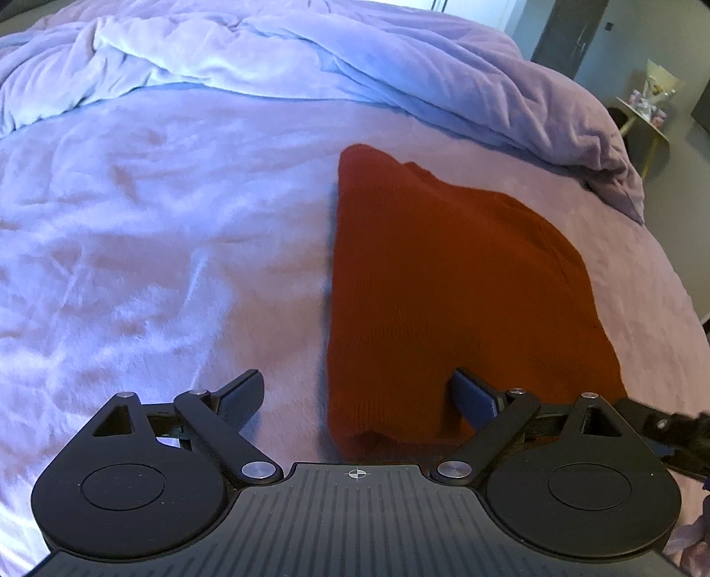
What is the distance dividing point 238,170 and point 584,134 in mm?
534

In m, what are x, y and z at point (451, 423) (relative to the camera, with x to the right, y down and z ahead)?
(0.044, 0.060, 0.142)

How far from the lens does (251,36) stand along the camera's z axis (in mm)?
419

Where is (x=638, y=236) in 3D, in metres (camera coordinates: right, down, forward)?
(0.509, -0.101, 0.429)

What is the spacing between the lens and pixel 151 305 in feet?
0.649

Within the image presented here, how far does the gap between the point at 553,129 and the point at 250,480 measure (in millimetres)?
590

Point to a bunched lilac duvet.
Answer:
(310, 58)

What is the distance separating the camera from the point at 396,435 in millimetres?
137

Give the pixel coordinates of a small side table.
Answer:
(636, 116)

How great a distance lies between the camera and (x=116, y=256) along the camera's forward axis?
0.709 feet

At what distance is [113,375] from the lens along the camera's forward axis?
16.2 cm

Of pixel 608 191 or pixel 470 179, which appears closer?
pixel 470 179

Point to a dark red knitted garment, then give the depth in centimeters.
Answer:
(443, 284), 18.9 centimeters

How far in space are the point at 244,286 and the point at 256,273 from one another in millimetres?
15

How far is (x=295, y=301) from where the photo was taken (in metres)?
0.221

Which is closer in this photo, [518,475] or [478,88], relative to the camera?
[518,475]

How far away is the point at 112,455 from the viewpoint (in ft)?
0.176

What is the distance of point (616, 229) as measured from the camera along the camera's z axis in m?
0.416

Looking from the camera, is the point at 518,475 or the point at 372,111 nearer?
the point at 518,475

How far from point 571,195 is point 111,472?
579mm

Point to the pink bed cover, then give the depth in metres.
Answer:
(199, 266), 0.225 metres
